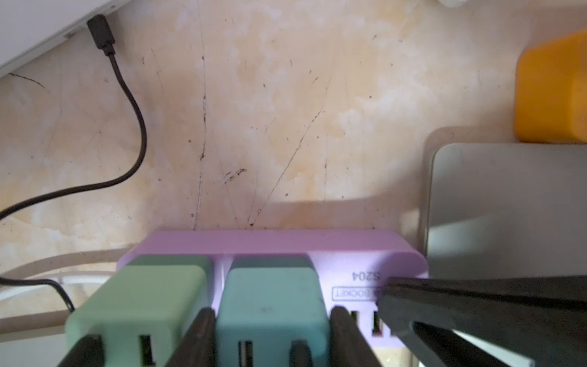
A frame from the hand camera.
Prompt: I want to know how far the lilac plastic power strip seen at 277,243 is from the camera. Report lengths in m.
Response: roughly 0.143m

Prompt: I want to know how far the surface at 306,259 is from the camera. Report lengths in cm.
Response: roughly 13.1cm

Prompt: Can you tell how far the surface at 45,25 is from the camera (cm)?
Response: roughly 12.9cm

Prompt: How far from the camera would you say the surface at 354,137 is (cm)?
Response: roughly 15.8cm

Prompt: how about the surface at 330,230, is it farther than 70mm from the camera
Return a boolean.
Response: true

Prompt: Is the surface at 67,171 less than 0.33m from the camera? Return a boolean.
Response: true

